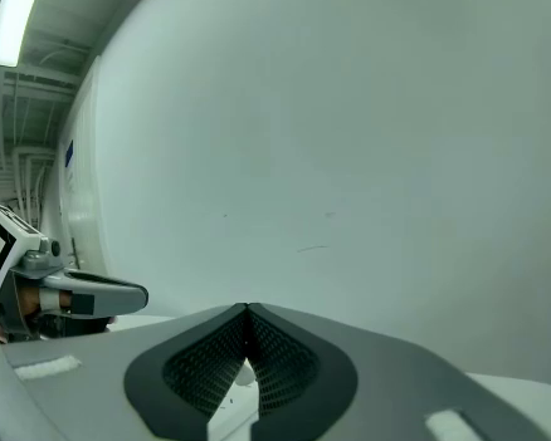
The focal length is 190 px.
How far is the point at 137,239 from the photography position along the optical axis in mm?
517

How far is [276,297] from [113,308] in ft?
0.885

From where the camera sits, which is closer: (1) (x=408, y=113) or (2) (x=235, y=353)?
(2) (x=235, y=353)

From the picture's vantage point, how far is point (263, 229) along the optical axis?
1.110ft

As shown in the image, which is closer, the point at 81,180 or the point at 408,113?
the point at 408,113

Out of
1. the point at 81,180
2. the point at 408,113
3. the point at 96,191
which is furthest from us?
the point at 81,180

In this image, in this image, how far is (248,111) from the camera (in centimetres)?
32.1

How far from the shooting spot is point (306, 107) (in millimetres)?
285

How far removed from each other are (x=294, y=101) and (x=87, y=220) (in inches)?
47.64

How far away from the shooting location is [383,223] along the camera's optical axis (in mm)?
270

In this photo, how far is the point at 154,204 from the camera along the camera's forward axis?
0.455 metres

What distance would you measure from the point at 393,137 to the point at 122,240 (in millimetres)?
829

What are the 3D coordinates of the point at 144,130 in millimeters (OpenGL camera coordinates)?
(-382, 270, -446)

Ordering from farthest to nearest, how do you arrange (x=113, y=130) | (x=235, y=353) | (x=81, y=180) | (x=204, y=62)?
(x=81, y=180)
(x=113, y=130)
(x=204, y=62)
(x=235, y=353)

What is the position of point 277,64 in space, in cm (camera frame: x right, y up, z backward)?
(1.1, 28.4, -28.8)

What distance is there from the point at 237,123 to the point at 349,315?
402 mm

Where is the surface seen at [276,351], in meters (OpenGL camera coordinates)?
(0.002, -0.060, -0.078)

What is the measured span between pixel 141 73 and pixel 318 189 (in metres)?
0.680

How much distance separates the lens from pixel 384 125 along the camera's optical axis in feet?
0.823

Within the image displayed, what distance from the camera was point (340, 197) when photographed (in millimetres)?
288

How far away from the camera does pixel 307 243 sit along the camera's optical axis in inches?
12.35

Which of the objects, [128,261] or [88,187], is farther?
[88,187]

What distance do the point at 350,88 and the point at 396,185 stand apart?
16.5cm
